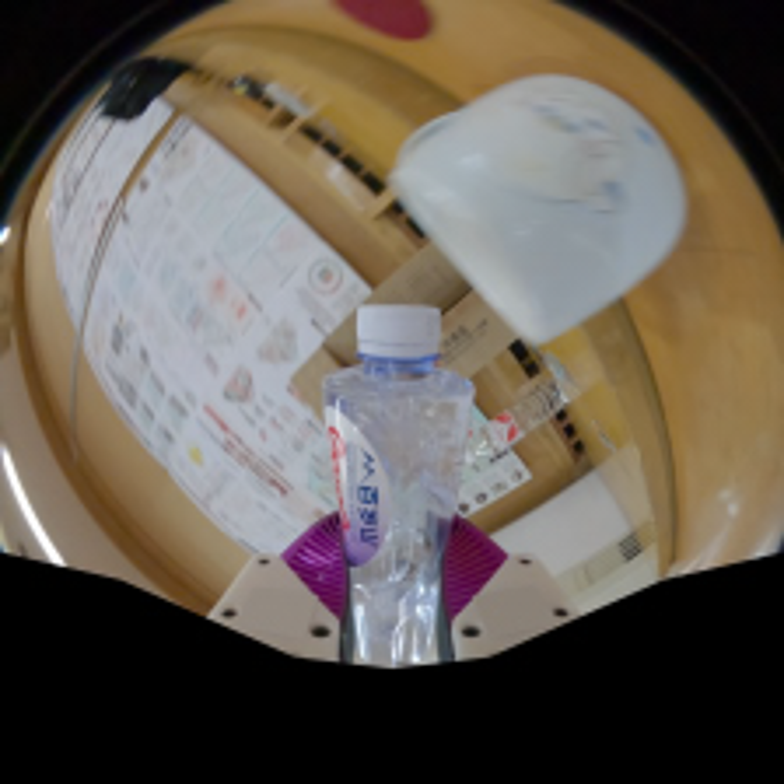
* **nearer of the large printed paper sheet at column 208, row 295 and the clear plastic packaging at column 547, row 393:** The clear plastic packaging
